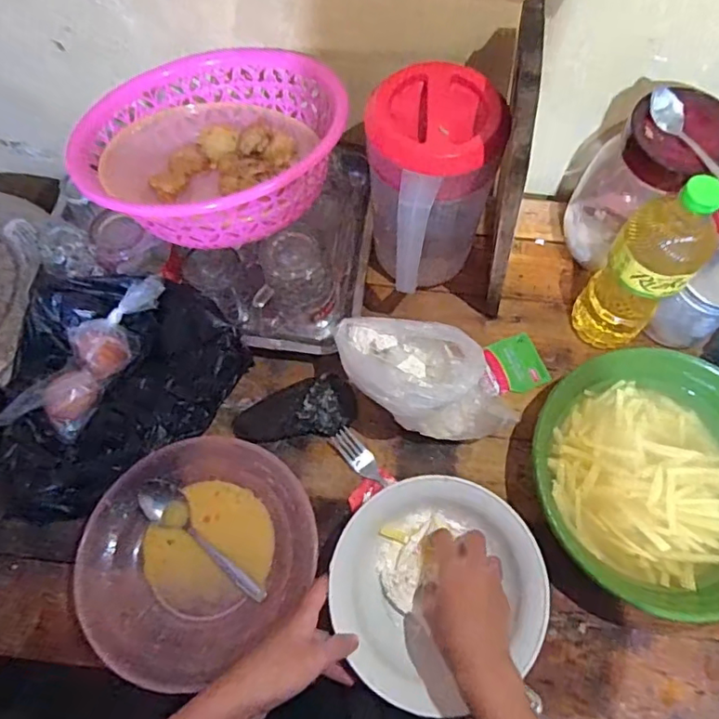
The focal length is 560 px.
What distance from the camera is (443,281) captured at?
0.657m

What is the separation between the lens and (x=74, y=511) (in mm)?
583

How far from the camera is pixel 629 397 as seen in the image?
577mm

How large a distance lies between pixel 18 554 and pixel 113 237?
337mm

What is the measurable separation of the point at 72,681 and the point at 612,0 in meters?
1.552

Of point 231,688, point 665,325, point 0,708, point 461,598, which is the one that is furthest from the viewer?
point 0,708

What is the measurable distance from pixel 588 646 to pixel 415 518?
198 millimetres

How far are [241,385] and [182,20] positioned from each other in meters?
0.415

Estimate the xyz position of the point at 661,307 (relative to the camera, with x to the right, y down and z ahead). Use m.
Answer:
(0.342, -0.059, 0.611)

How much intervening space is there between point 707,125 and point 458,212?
24.8 centimetres

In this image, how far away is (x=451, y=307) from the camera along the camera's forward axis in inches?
26.47

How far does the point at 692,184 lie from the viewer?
43.4 cm

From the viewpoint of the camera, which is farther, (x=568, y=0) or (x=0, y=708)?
(x=0, y=708)

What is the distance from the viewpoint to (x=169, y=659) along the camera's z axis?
0.530 meters

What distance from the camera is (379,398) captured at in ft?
1.733

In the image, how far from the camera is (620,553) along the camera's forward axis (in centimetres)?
53.0

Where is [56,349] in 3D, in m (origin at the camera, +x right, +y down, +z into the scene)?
(-0.327, -0.012, 0.622)

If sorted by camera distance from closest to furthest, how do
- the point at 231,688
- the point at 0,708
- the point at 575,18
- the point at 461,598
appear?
the point at 231,688 → the point at 461,598 → the point at 575,18 → the point at 0,708

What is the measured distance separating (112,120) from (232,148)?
4.84 inches

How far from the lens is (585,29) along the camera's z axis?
525 millimetres

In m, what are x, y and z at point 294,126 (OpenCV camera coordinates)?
(-0.074, -0.265, 0.628)

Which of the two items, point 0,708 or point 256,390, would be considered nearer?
point 256,390

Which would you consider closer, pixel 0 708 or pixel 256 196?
pixel 256 196
